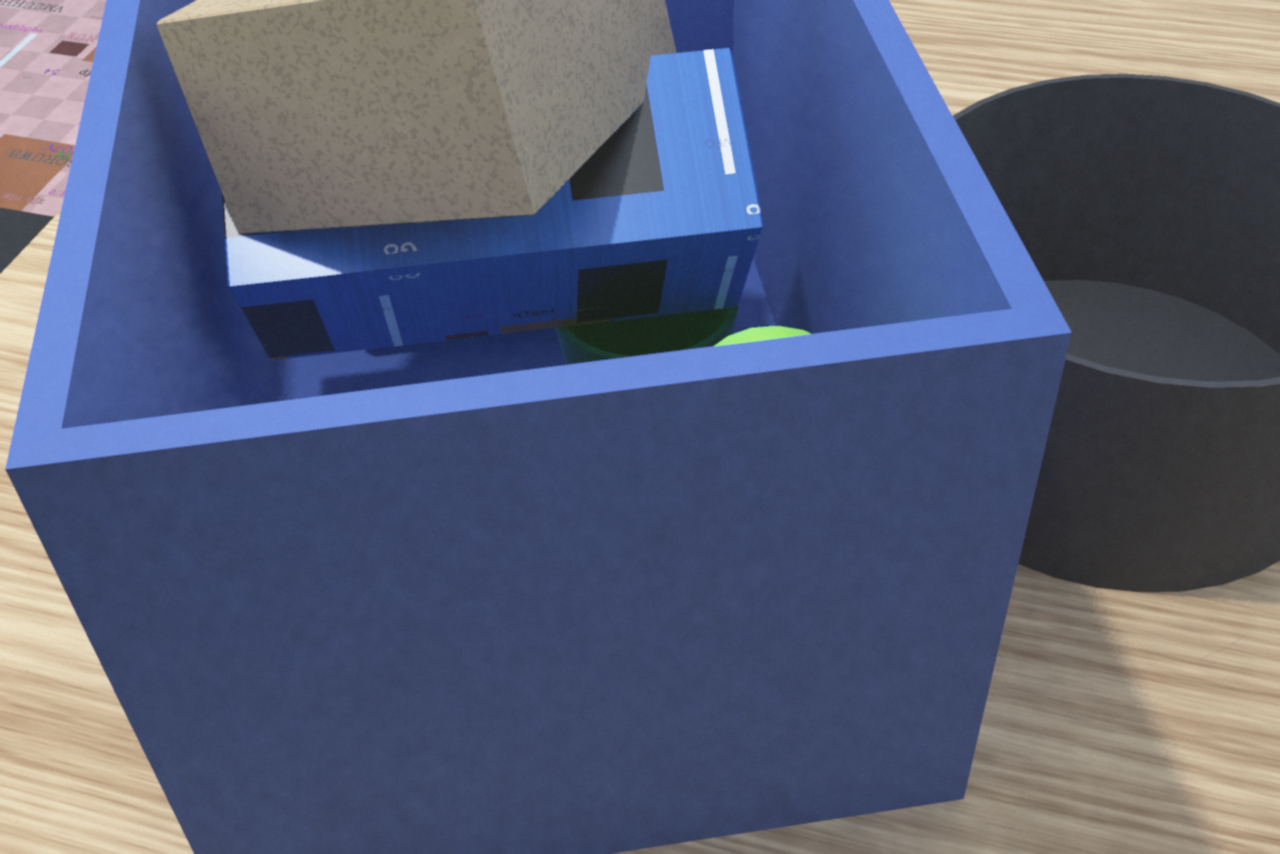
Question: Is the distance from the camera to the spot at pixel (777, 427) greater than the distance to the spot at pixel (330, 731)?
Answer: no

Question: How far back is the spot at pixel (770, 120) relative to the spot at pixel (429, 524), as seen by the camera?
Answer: 10.6 inches, approximately.

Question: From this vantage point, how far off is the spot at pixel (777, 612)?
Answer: 16.9 inches from the camera.

